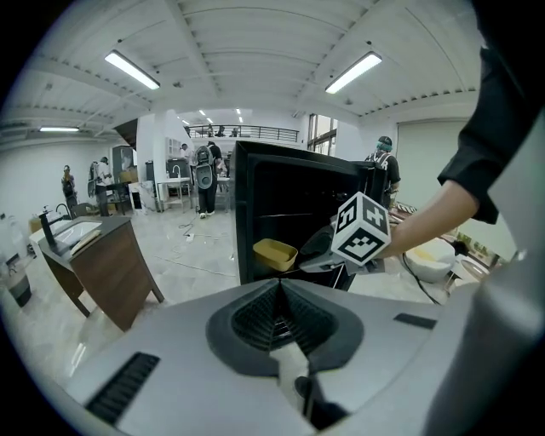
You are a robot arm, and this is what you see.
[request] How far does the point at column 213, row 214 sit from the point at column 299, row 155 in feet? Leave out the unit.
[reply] 9.4
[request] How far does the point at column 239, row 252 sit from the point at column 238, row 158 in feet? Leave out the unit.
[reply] 0.6
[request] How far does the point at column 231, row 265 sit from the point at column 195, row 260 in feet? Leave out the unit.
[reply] 1.5
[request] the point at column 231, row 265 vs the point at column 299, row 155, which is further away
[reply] point at column 231, row 265
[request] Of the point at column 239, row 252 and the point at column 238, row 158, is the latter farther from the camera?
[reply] no
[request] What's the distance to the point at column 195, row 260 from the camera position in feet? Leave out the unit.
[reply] 4.4
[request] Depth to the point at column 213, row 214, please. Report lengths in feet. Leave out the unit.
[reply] 8.9
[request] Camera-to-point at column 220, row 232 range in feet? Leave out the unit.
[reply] 6.5
